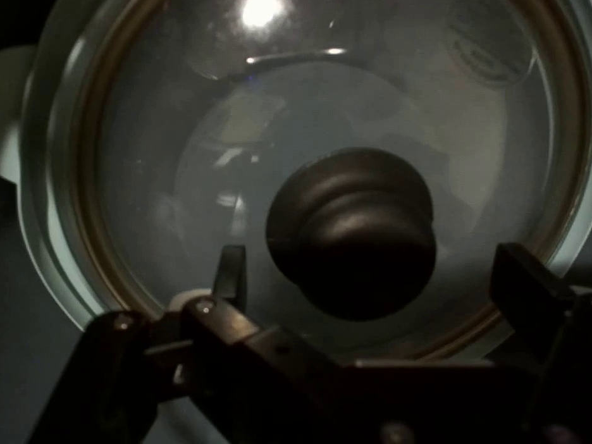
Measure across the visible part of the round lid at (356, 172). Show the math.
Physical span ≈ 18.7 cm
Edges: (77, 172), (585, 172)
Span in pixels = 585 − 77 = 508 px
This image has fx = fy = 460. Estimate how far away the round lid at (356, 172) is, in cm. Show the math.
Distance = focal length × physical span ÷ span in pixels = 460 × 18.7 ÷ 508 = 16.9 cm
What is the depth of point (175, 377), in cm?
11.3
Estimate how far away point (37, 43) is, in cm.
14.7
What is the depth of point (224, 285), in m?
0.13
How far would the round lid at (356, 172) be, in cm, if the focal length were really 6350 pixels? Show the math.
Distance = focal length × physical span ÷ span in pixels = 6350 × 18.7 ÷ 508 = 233.8 cm
